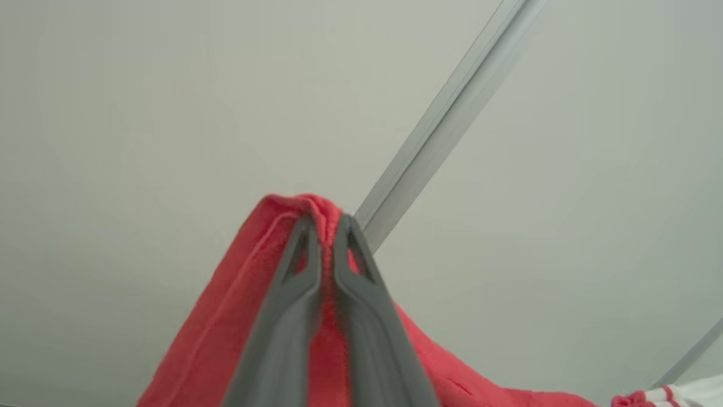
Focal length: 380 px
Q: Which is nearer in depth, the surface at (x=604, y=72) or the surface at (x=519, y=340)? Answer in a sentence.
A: Out of the surface at (x=604, y=72) and the surface at (x=519, y=340), closest to the camera is the surface at (x=604, y=72).
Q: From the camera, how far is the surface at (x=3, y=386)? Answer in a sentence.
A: Seen from the camera, the surface at (x=3, y=386) lies at a depth of 448 millimeters.
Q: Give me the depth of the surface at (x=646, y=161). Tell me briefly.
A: The surface at (x=646, y=161) is at a depth of 636 millimeters.
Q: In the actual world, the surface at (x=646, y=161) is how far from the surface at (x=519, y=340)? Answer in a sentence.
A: As the crow flies, the surface at (x=646, y=161) to the surface at (x=519, y=340) is 392 millimeters.
